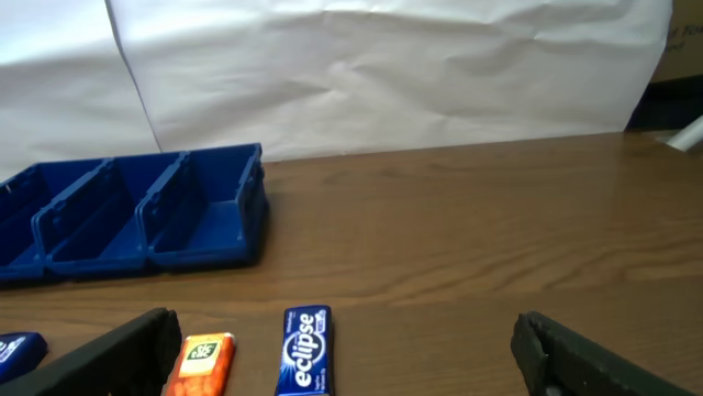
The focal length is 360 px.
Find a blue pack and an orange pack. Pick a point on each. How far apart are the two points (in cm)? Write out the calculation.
Blue pack: at (304, 351), depth ≈ 25.9 cm
Orange pack: at (203, 361), depth ≈ 26.5 cm
Difference across the image ≈ 7.7 cm
Depth difference = 26.5 - 25.9 = 0.6 cm
Total distance = √(difference across the image² + depth difference²) = √(7.7² + 0.6²) = 7.7 cm
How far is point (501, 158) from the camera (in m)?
0.562
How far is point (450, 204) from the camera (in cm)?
46.2
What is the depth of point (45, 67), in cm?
51.6
